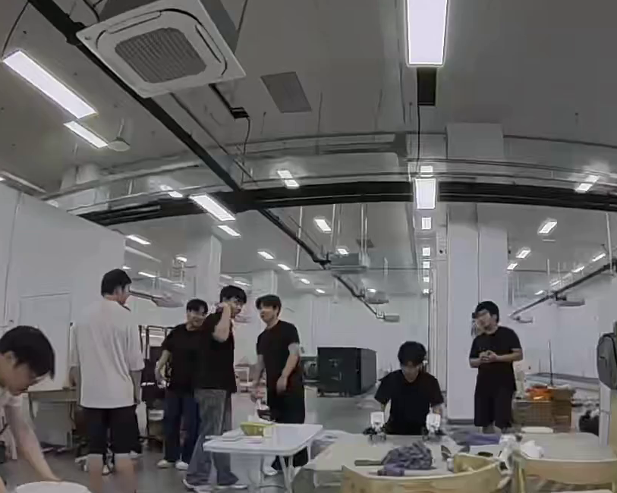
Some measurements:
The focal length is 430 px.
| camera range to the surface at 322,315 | 890.9 cm |
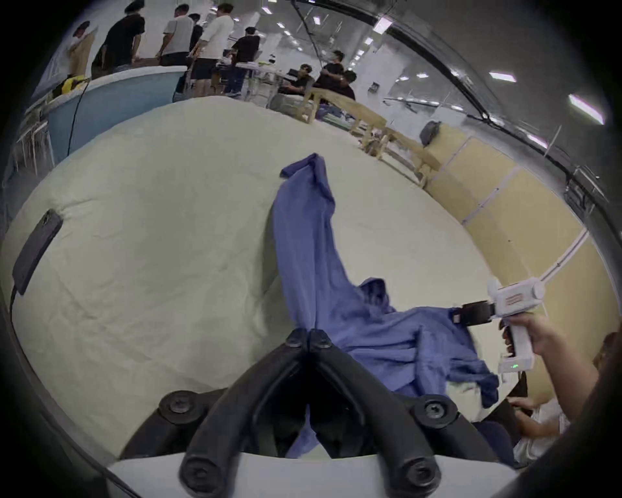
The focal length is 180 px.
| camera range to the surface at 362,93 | 438.8 cm |
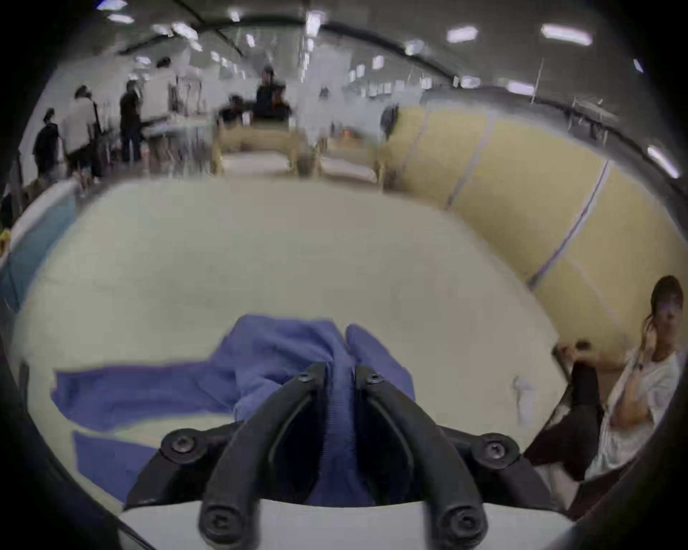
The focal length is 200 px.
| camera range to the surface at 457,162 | 144.1 cm |
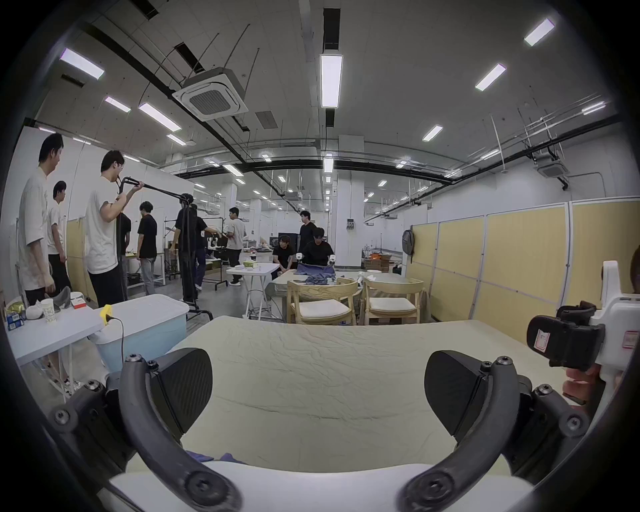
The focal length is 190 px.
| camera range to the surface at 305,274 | 287.8 cm |
